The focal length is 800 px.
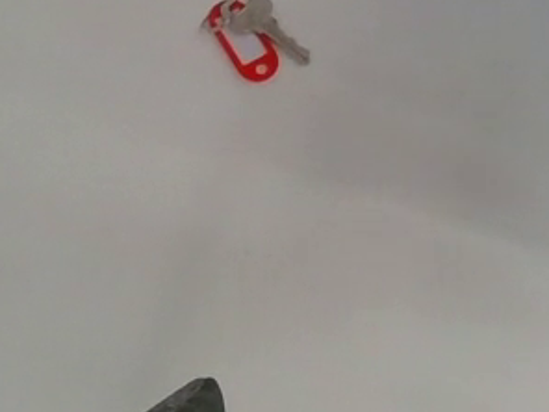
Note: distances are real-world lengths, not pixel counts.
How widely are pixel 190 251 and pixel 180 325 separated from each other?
37 millimetres

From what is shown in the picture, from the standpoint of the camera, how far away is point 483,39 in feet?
1.35

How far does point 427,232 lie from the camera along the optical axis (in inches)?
15.41

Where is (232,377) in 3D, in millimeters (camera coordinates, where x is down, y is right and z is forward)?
(83, -19, 388)

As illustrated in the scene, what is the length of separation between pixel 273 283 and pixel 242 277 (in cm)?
1.6

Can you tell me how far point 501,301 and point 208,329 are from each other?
14.4 centimetres

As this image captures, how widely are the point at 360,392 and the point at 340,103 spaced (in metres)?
0.15

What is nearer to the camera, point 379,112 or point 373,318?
point 373,318

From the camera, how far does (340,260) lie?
1.294ft

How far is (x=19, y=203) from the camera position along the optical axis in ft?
1.40

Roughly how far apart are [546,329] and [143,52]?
0.818 ft

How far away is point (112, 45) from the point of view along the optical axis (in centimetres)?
44.2

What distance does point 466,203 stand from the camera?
39.2 cm

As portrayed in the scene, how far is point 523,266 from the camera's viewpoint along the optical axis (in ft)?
1.25

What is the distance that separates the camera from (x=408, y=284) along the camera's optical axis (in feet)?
1.27

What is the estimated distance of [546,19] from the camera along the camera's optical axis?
16.17 inches

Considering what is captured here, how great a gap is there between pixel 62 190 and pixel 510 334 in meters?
0.24

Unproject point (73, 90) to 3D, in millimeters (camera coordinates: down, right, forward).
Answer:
(-58, -100, 439)

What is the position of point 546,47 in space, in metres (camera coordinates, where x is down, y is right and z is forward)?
(-0.082, 0.141, 0.407)

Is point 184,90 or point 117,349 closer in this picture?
point 117,349

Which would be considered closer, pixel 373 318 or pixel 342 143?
pixel 373 318
